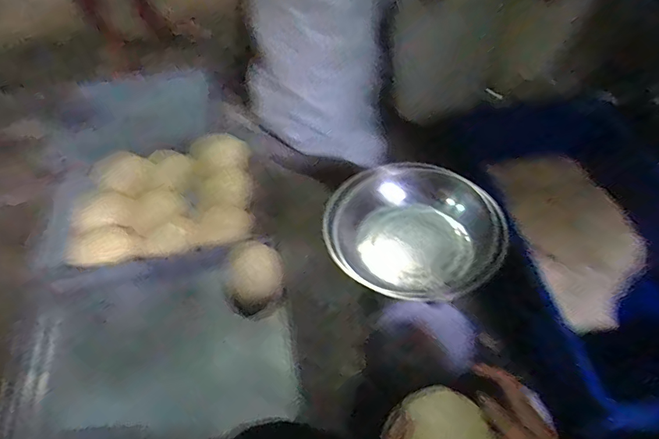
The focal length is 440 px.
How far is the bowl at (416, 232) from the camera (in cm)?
67.0
